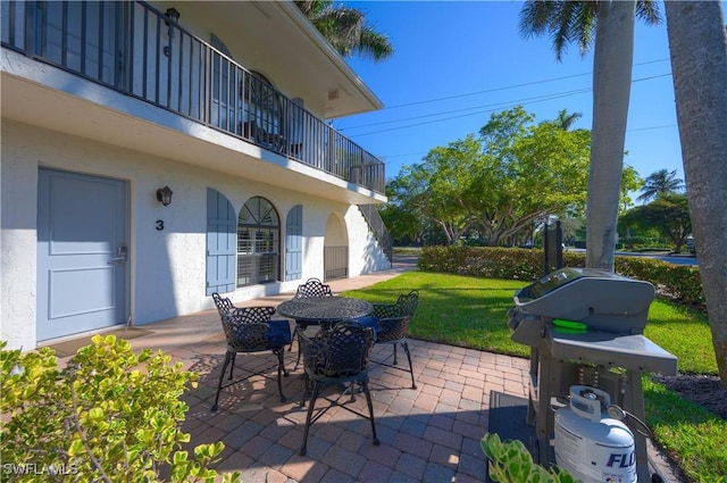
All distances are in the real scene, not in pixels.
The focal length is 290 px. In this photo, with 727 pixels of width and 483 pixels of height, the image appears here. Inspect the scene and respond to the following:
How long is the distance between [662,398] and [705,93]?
9.98 feet

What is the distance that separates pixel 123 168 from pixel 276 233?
370 cm

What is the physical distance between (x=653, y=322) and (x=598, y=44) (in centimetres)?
524

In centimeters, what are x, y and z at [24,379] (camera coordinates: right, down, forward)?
(-125, 51, 109)

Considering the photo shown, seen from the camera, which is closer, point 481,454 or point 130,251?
point 481,454

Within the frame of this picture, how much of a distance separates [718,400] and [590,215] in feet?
7.38

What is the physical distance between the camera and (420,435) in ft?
7.69

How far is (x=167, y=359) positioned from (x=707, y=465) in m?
3.55

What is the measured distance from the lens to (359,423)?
2.49 meters

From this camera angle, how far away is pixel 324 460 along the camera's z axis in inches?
81.4

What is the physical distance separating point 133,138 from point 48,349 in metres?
3.89

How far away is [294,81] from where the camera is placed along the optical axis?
7828 millimetres

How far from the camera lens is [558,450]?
1614mm

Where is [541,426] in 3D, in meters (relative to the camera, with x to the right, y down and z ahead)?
(1.22, 1.27, 2.03)

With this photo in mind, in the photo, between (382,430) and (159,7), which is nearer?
(382,430)

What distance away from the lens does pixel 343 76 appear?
24.4 feet

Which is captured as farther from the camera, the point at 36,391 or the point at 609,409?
the point at 609,409

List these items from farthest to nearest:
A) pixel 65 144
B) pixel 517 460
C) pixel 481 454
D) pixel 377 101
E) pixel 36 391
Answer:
pixel 377 101 → pixel 65 144 → pixel 481 454 → pixel 36 391 → pixel 517 460

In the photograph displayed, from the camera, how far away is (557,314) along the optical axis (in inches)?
71.6

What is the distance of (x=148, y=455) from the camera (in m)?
1.07

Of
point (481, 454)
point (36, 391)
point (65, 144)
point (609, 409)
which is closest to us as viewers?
point (36, 391)

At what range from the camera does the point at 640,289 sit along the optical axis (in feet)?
5.64

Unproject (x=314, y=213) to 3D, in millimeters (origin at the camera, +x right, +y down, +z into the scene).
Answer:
(-1529, -879, 9125)
